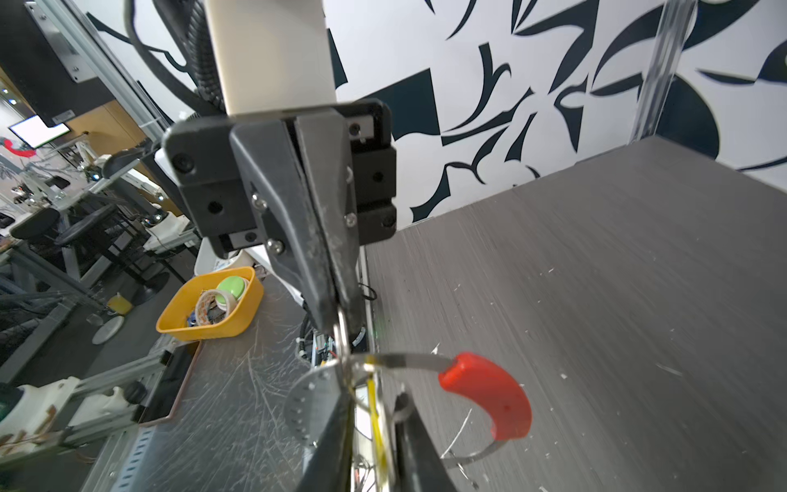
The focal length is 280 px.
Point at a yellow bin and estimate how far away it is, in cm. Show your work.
Pixel: (170, 325)
Opposite edges: (162, 313), (261, 298)
Size in pixels = √((261 - 162)² + (313 - 298)²) = 100 px
True size ≈ 25.6 cm
Distance from the camera = focal length · true size / size in pixels = 280 · 25.6 / 100 = 71.7 cm
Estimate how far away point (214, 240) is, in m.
0.139
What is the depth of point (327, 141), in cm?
10.5
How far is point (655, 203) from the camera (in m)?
0.510
